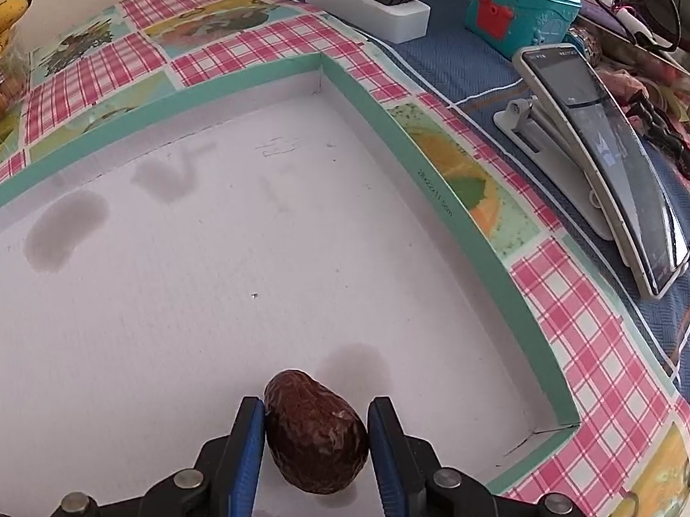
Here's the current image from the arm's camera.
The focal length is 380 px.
(1) How wide is the dark wrinkled fruit at pixel (315, 437) from the gripper's point of view? Tell me briefly.
Solution: My estimate is 0.036 m.
(2) distance camera the dark wrinkled fruit at pixel (315, 437)
Tell me briefly.
Solution: I'd estimate 0.105 m.
